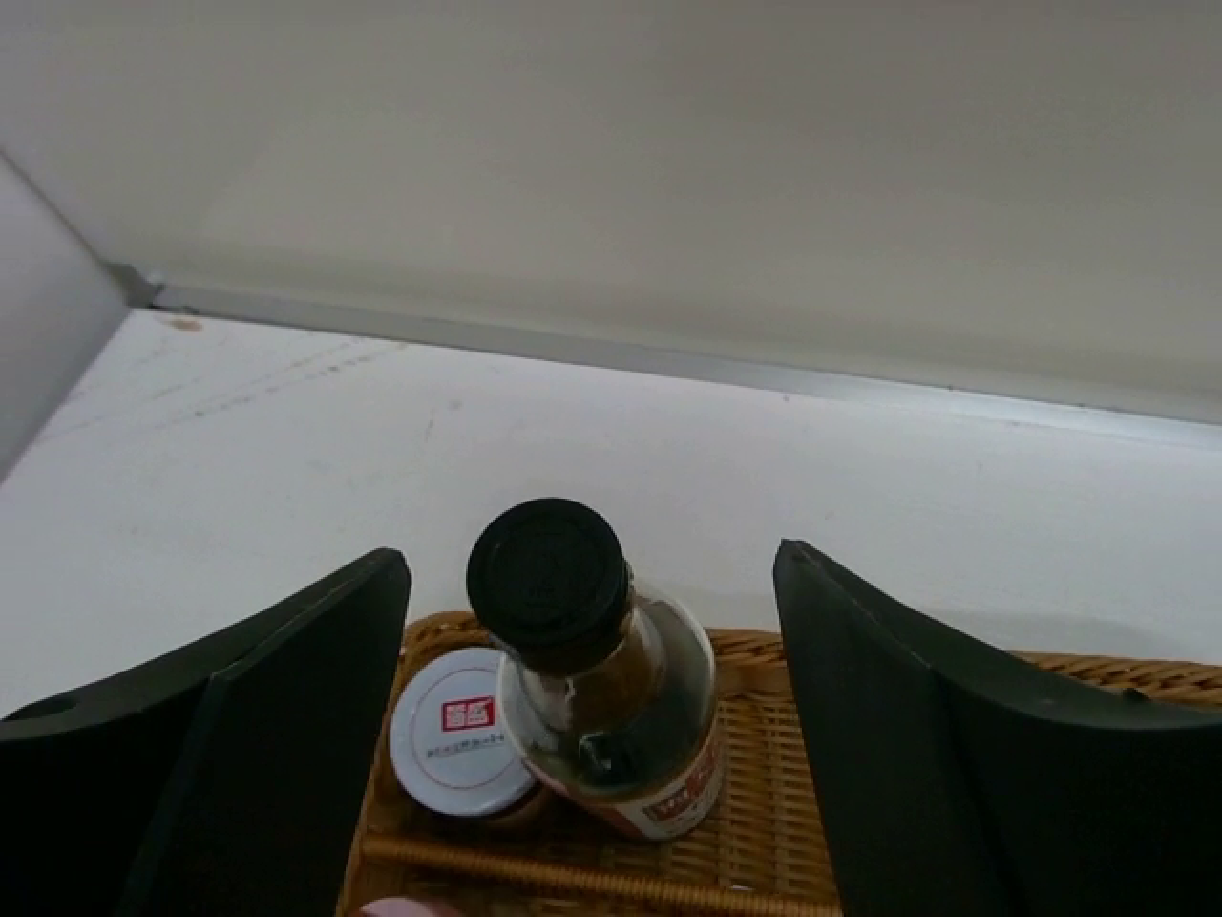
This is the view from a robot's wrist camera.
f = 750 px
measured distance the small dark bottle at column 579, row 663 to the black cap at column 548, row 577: 2 cm.
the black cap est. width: 3 cm.
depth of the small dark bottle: 15 cm.
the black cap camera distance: 14 cm.
